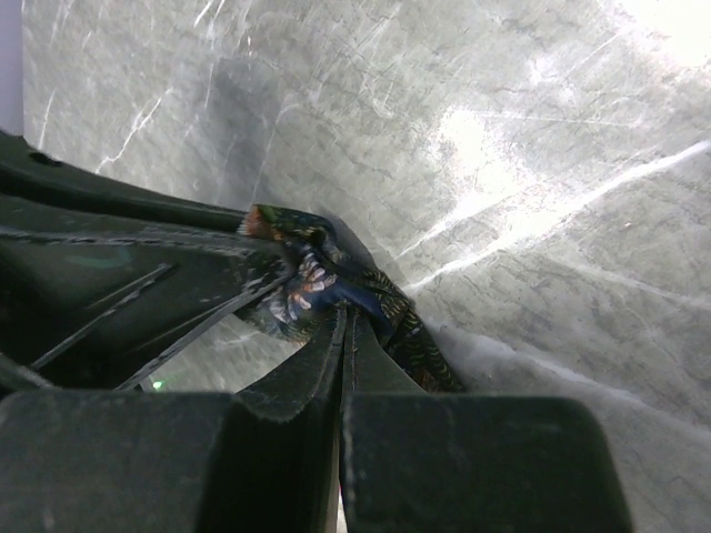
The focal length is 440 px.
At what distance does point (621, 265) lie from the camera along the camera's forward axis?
0.331ft

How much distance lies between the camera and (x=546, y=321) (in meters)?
0.116

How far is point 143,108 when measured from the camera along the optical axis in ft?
0.773

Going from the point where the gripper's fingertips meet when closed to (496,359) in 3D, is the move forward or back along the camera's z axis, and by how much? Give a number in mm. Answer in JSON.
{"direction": "back", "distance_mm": 21}

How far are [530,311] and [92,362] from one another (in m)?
0.134

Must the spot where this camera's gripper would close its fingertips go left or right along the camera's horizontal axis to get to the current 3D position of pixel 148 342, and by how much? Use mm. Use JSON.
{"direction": "left", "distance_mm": 65}

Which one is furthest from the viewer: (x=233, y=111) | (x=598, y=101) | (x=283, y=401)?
(x=233, y=111)

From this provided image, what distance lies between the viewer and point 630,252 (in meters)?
0.099

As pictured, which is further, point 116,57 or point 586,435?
point 116,57

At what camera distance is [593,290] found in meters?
0.106

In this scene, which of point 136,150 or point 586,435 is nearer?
point 586,435

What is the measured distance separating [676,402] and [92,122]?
0.340 metres

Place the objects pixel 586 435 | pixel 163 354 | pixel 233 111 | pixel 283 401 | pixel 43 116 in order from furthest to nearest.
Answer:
pixel 43 116, pixel 233 111, pixel 163 354, pixel 283 401, pixel 586 435

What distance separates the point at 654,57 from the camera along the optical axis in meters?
0.088

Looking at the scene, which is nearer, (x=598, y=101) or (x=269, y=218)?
(x=598, y=101)

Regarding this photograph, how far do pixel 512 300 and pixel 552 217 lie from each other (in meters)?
0.026

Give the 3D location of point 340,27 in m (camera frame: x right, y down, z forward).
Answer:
(-0.007, -0.075, 0.137)

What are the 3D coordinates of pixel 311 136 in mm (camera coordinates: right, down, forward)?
(-19, -46, 157)

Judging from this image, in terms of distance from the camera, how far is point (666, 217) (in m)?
0.093

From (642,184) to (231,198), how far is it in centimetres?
16.1

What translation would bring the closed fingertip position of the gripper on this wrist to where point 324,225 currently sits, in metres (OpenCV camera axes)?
(-0.008, -0.032, 0.001)

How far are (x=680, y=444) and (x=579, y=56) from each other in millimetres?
93

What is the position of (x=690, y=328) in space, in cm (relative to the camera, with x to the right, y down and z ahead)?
(7.2, 1.4, 9.5)

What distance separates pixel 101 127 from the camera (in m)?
0.280

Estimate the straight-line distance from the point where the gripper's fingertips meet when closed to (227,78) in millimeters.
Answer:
114

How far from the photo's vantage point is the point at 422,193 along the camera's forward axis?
13.2cm

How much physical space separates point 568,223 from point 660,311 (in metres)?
0.028
